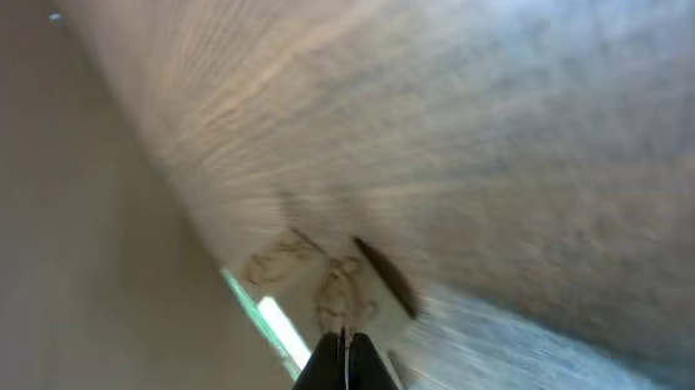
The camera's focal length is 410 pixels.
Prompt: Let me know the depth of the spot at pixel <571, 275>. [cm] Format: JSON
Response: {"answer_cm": 6.1}

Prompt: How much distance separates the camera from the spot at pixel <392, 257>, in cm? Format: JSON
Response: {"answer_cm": 10.6}

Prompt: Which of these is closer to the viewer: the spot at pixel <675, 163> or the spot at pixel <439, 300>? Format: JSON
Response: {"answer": "spot at pixel <675, 163>"}

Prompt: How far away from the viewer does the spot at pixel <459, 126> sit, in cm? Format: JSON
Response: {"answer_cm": 6.3}

